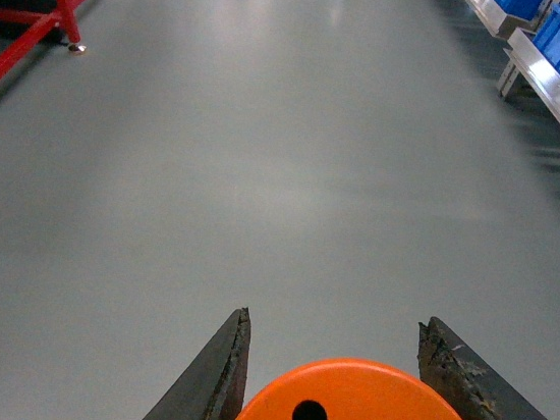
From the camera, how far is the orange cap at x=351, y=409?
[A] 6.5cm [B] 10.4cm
A
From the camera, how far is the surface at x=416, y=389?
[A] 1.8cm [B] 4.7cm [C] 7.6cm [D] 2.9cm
C
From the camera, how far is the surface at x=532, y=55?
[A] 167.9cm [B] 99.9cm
A
